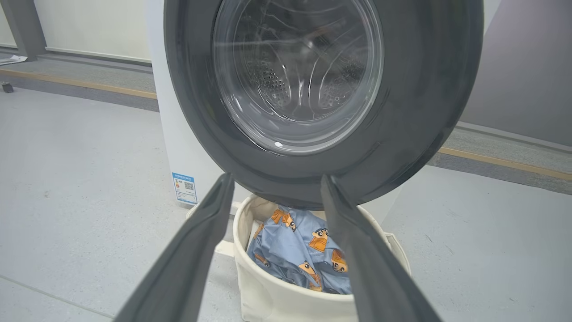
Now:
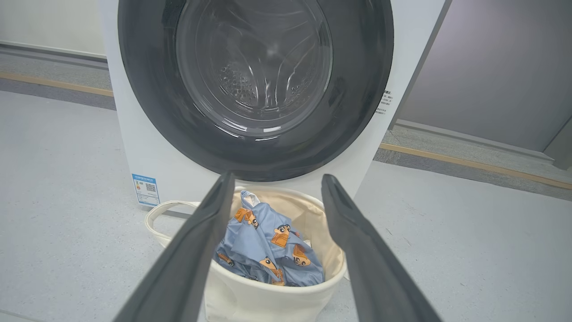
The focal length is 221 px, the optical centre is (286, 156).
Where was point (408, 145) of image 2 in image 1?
[449, 145]
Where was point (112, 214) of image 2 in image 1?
[153, 210]
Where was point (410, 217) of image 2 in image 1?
[452, 223]
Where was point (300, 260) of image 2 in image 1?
[339, 266]
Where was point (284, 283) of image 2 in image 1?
[321, 289]
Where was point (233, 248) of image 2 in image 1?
[270, 250]
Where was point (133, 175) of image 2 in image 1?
[173, 174]
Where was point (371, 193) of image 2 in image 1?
[408, 196]
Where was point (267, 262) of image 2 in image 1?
[306, 266]
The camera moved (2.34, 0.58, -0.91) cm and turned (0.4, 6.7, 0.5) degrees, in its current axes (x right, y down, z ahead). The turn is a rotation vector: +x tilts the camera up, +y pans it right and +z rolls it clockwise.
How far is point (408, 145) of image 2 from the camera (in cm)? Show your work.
Match in image 1: (449, 145)
Lens distortion: small
With the camera's turn undone = (449, 145) rotated by (-0.4, -6.7, -0.5) degrees = (412, 146)
Disparity in x = 412 − 408 = 4 px, too small to triangulate
Depth by eye ≈ 122.5 cm
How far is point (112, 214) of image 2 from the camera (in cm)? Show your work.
Match in image 1: (153, 210)
Lens distortion: small
With the camera's turn undone = (153, 210) rotated by (-0.4, -6.7, -0.5) degrees = (115, 218)
Disparity in y = 218 − 214 = 4 px, too small to triangulate
Depth by eye ≈ 65.3 cm
